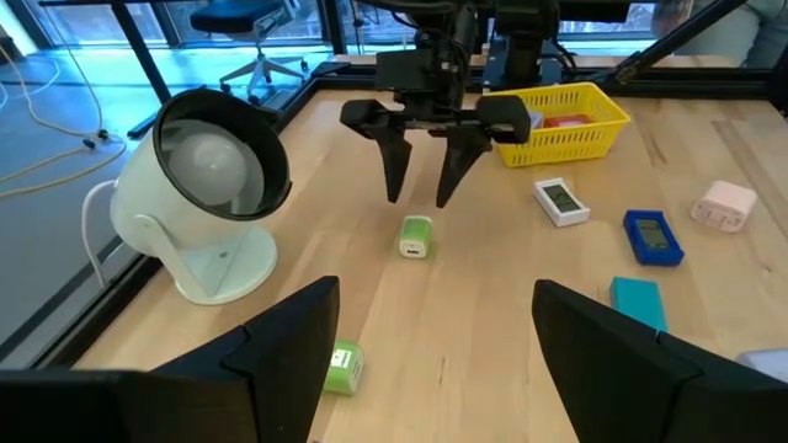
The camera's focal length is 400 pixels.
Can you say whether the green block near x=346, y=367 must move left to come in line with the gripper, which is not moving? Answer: no
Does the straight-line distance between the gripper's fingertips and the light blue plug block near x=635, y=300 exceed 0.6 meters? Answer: no
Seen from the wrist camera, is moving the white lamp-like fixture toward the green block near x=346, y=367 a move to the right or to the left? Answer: right
